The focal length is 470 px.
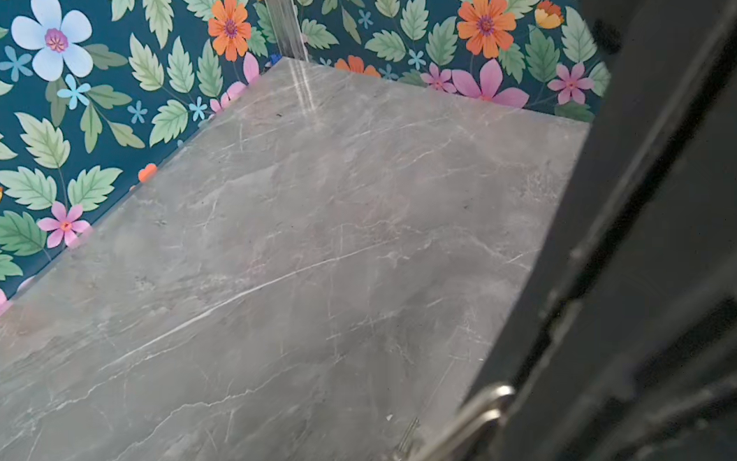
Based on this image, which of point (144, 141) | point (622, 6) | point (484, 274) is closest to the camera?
point (622, 6)

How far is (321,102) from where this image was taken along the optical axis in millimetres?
746

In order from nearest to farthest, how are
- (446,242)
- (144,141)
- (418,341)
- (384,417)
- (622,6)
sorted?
(622,6) → (384,417) → (418,341) → (446,242) → (144,141)

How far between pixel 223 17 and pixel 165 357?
0.52 m

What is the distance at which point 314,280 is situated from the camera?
522mm

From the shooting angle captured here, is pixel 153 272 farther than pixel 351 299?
Yes

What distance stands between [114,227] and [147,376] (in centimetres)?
23.9

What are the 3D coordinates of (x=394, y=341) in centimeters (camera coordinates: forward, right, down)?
(45.4, 2.6, 10.4)

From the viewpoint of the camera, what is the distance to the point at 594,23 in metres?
0.09

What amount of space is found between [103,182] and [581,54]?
2.201 feet

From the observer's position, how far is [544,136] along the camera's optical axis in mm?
612

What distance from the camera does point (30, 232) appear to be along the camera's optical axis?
0.61 meters

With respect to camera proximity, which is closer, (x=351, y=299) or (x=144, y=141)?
(x=351, y=299)

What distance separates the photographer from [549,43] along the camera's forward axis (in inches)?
25.68

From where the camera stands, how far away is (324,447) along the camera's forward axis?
15.71 inches

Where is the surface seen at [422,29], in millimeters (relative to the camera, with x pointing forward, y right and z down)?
(747, 86, -286)

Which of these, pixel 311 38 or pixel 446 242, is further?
pixel 311 38

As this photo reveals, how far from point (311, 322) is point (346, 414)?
104 mm

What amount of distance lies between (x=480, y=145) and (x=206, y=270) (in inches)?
14.68

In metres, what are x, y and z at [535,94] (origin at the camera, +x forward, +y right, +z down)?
(0.710, 0.252, -0.188)

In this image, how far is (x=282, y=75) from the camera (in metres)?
0.82

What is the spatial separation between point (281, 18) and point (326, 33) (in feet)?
0.27

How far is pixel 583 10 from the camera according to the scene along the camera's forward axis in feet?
0.31
